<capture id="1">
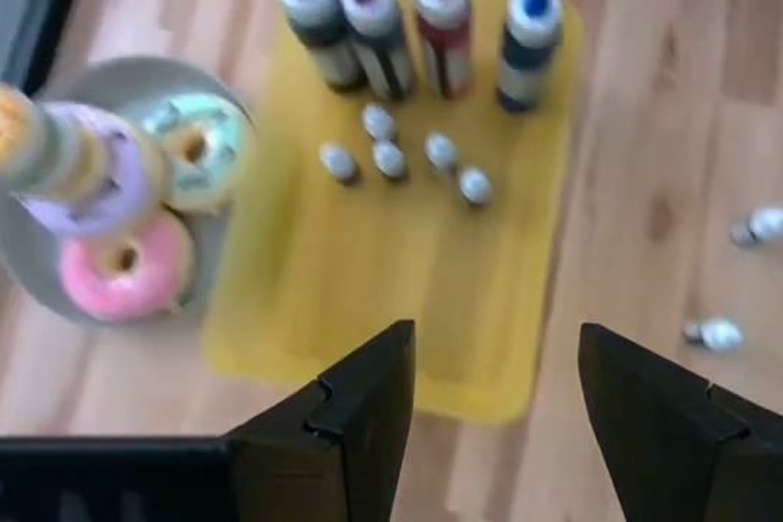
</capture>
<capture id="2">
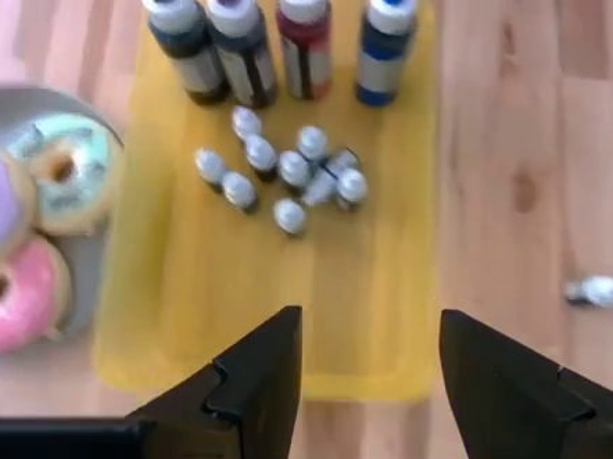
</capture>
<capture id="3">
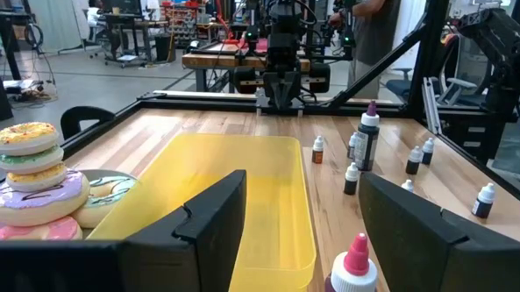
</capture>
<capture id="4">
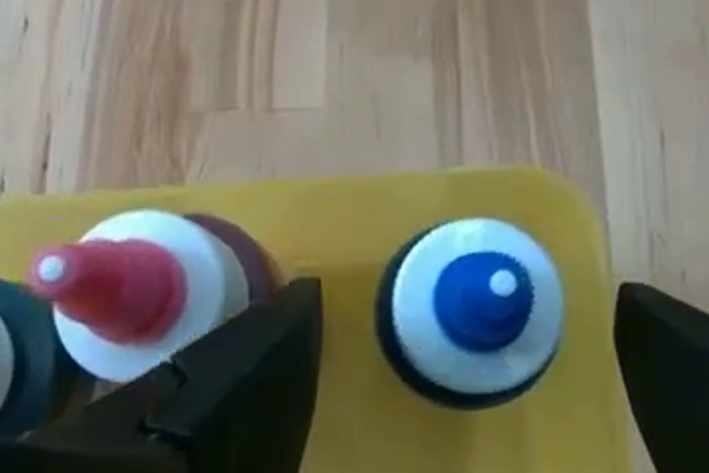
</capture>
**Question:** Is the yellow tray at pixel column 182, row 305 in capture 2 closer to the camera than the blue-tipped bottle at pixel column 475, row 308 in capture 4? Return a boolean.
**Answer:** False

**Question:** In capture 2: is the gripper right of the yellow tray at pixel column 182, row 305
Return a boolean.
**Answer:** True

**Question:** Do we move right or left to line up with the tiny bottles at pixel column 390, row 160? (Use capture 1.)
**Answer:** left

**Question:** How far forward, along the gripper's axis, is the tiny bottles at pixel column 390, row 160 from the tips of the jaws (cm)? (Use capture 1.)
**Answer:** 20.8

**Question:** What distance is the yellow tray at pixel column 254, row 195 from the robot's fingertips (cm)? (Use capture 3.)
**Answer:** 29.6

